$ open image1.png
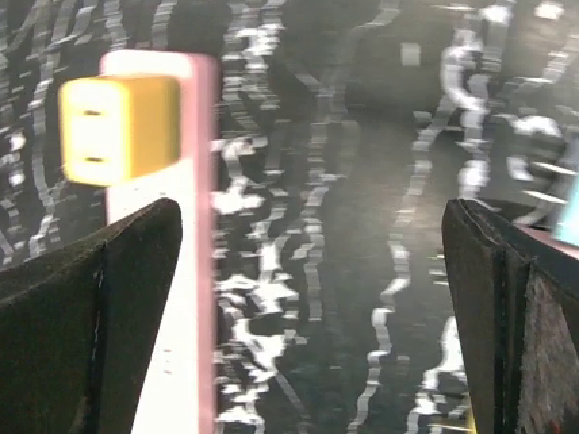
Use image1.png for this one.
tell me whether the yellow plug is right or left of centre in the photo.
left
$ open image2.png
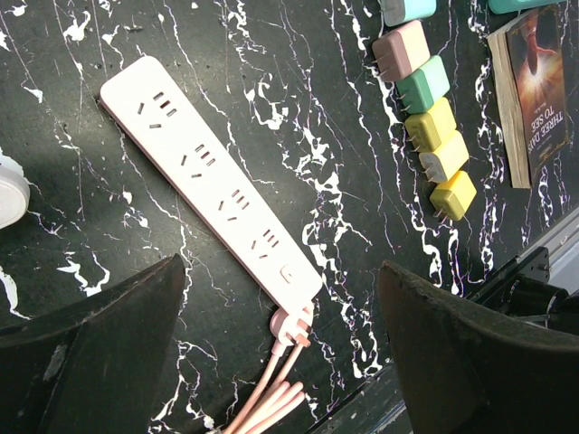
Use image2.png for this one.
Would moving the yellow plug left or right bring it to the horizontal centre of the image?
left
